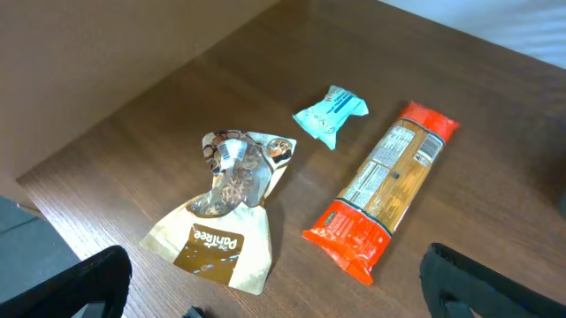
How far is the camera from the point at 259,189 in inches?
15.83

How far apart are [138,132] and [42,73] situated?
0.146 metres

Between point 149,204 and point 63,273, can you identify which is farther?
point 149,204

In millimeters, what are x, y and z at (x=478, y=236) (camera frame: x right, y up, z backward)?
(262, -103, -382)

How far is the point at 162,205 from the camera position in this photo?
0.411 m

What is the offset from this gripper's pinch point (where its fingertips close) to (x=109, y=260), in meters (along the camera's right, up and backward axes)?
(-0.050, 0.004, 0.012)

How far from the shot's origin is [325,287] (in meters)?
0.350

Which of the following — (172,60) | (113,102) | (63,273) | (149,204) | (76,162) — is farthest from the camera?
(172,60)

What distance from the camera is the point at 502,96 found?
52.2cm

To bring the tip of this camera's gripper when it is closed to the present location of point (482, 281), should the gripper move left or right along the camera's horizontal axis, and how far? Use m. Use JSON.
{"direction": "right", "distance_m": 0.049}

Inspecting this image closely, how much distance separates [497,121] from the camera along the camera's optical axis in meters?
0.489

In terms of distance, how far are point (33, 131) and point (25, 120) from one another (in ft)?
0.067

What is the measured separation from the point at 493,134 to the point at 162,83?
59.6cm

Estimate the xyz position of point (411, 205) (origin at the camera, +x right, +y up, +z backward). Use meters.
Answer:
(0.182, -0.065, -0.408)

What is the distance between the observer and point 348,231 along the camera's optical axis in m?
0.354

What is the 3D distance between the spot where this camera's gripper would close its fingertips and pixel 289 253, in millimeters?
291

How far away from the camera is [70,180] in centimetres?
43.5

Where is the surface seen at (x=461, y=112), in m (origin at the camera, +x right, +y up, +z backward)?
(0.312, 0.083, -0.502)

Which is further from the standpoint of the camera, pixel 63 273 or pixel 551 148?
pixel 551 148

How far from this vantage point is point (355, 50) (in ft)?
1.959

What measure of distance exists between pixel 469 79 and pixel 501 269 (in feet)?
1.178

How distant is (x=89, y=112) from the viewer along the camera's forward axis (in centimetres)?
47.6

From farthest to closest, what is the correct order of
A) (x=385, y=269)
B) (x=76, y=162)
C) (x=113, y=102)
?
(x=113, y=102) → (x=76, y=162) → (x=385, y=269)

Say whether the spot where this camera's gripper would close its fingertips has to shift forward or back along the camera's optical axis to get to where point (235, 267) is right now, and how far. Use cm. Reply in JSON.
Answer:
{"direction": "forward", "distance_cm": 24.8}

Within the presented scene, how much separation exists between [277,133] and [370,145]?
0.501 feet

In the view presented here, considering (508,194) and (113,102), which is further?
(113,102)

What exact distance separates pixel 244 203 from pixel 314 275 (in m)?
0.127
